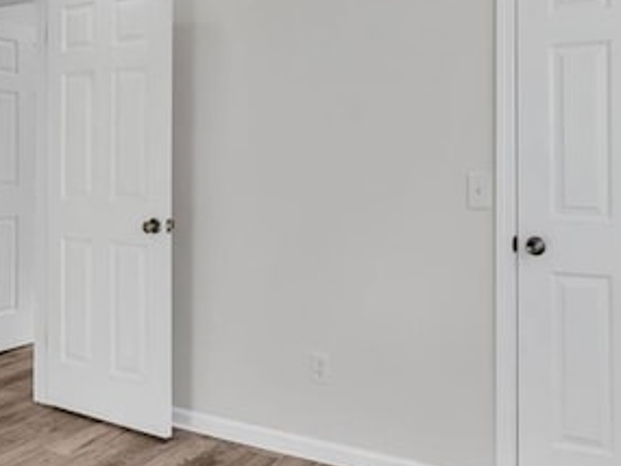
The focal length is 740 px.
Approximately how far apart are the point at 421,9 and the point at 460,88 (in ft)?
1.09

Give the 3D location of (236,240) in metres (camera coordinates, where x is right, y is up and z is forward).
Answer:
(-0.32, -0.03, 3.21)

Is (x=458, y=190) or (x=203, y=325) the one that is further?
(x=203, y=325)

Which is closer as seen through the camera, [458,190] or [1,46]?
[458,190]

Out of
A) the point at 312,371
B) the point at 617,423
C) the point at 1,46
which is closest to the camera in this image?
the point at 617,423

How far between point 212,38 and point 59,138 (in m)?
0.90

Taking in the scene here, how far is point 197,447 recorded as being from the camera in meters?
3.21

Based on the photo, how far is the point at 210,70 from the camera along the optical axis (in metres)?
3.20

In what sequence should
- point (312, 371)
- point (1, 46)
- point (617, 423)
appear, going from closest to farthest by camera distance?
point (617, 423) < point (312, 371) < point (1, 46)

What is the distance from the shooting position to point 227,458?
122 inches

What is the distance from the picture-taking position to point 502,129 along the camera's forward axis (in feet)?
8.49

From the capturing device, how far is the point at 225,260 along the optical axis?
10.6 ft

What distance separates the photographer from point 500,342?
2.67 meters

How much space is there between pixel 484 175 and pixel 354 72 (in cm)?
64

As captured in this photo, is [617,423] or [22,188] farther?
[22,188]

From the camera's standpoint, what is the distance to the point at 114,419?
338 cm

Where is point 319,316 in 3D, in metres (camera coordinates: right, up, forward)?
(0.03, -0.33, 3.05)

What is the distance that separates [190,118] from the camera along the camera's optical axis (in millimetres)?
3273

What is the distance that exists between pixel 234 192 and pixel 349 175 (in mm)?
558

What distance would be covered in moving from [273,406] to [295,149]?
3.52ft

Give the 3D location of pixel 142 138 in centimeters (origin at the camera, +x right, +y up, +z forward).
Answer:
(-73, 41, 317)

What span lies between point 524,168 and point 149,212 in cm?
154

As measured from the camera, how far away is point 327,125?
294 centimetres
